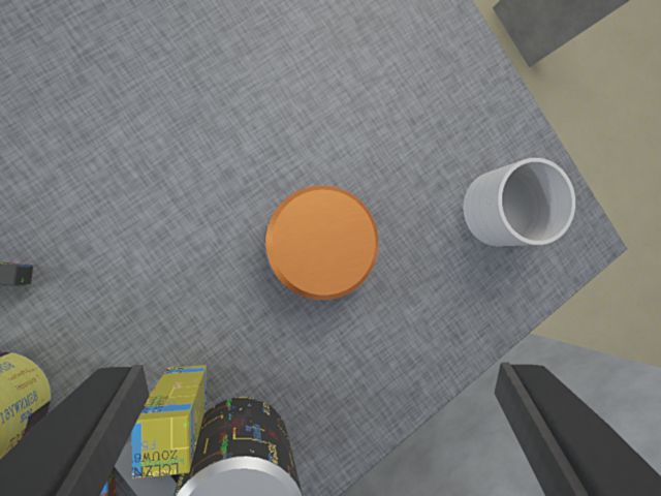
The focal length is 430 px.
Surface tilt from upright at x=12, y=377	0 deg
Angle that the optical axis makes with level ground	79 deg
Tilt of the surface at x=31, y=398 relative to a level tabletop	90 deg
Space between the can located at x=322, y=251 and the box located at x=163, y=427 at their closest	3.3 inches
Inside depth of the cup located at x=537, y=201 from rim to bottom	2.0 inches
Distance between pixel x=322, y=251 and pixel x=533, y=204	7.9 inches
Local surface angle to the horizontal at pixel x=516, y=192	0 deg
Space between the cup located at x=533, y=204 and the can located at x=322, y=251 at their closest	3.5 inches
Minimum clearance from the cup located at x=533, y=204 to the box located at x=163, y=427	9.6 inches
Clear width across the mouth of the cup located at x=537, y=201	2.4 inches
